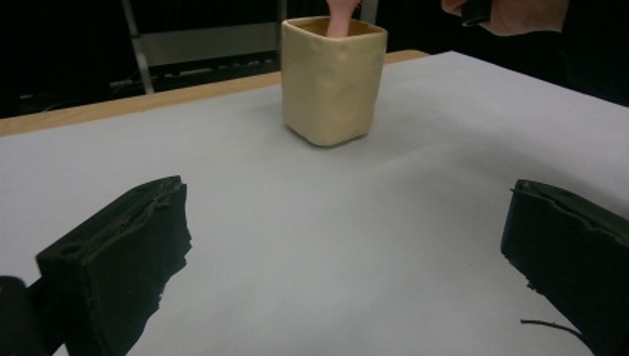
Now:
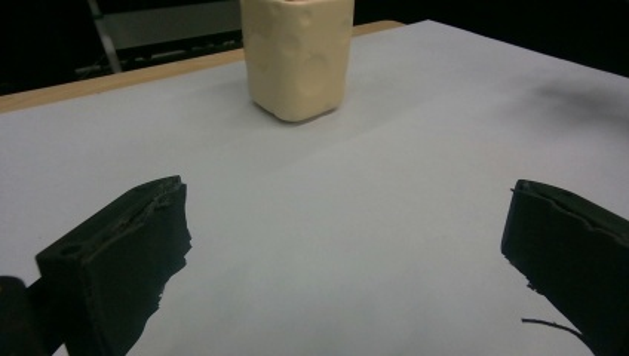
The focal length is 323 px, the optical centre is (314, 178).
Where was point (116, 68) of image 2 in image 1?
[147, 84]
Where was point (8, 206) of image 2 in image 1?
[67, 213]
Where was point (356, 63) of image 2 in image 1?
[383, 91]
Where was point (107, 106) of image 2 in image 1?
[151, 123]
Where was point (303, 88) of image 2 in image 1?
[335, 115]
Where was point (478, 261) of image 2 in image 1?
[503, 291]
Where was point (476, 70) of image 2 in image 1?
[500, 102]
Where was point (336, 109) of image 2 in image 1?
[364, 135]
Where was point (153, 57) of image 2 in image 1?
[181, 74]
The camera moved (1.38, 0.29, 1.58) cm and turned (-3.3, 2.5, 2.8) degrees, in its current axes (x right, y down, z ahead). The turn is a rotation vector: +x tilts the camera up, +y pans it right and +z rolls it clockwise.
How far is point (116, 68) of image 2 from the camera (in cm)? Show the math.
Same point in image 1: (147, 84)
Lens distortion: small
Without the rotation = (147, 84) rotated by (3.3, -2.5, -2.8) degrees = (120, 70)
Shift in x = 120 - 116 = 4 px, too small to triangulate
Depth: about 148.8 cm
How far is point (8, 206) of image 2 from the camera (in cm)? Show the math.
Same point in image 1: (67, 213)
Lens distortion: small
Without the rotation = (67, 213) rotated by (3.3, -2.5, -2.8) degrees = (47, 208)
Shift in x = 47 - 8 = 39 px
Pixels from centre = 47 - 314 = -267 px
Depth = (focal length * move right - pixels from centre * move ahead) / shift = (323 * 1.38 - (-267) * 1.58) / 39 = (445.74 - (-421.86)) / 39 = 867.6 / 39 = 22.2 cm
